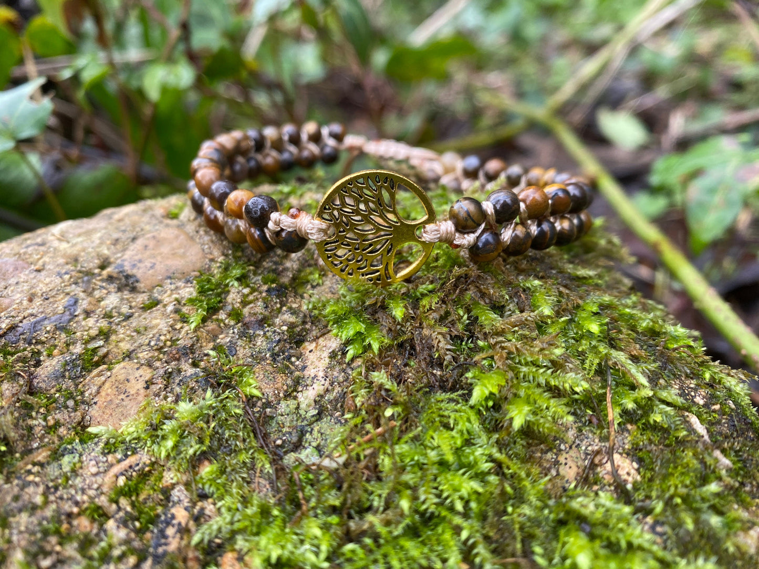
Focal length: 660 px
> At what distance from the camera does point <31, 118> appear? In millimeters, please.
About 143 millimeters
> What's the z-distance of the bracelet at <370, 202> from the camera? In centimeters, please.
About 11.7 centimeters
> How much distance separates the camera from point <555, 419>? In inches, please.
About 4.0 inches
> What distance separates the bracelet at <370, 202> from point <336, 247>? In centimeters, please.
About 1.0 centimeters
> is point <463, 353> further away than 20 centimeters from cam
No
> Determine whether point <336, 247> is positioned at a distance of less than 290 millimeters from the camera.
Yes
